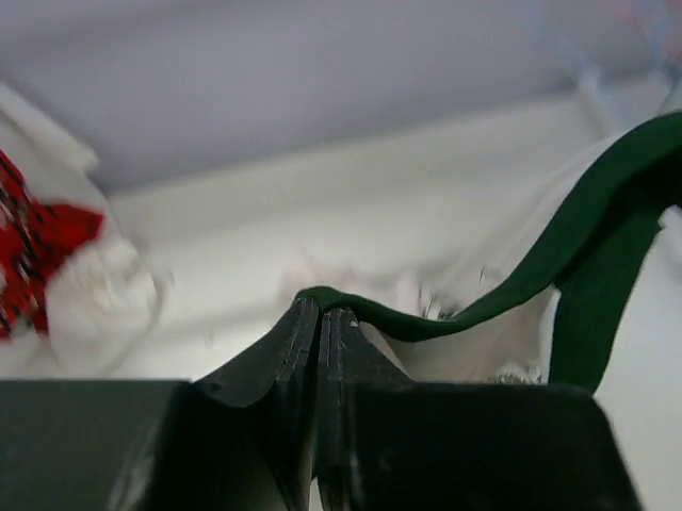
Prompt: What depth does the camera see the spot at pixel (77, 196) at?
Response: 0.649 m

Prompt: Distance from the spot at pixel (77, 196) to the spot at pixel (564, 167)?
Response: 0.768 m

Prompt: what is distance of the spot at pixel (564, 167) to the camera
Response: 0.649 m

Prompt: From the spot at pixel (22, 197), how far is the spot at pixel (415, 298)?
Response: 0.564 m

